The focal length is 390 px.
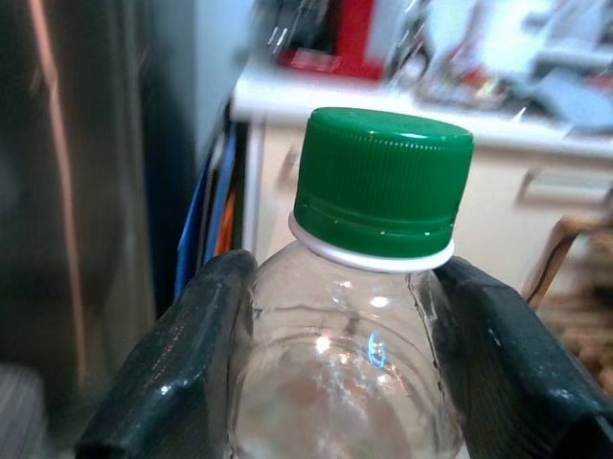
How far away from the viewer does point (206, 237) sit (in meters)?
0.561

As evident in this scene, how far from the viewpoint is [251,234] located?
655mm

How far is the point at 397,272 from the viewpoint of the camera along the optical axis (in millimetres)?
67

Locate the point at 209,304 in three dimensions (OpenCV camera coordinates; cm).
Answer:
(-1.9, 1.4, 7.3)

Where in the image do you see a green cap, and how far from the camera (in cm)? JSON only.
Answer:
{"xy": [381, 178], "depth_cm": 6.0}

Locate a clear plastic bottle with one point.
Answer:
(345, 363)

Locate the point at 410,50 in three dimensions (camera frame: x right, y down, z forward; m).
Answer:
(0.216, -0.385, 0.837)

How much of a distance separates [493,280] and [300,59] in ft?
2.763

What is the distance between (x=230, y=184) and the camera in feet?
2.019

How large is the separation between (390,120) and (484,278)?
0.131ft

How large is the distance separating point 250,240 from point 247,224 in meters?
0.032

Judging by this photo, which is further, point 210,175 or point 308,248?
point 210,175

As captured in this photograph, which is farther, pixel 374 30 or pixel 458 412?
pixel 374 30

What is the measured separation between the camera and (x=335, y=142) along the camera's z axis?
0.203ft

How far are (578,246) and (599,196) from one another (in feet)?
0.341

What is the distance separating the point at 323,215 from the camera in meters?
0.067

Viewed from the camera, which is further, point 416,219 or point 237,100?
point 237,100

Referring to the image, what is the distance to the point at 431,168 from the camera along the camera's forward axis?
60mm

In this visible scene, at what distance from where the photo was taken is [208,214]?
54.7cm
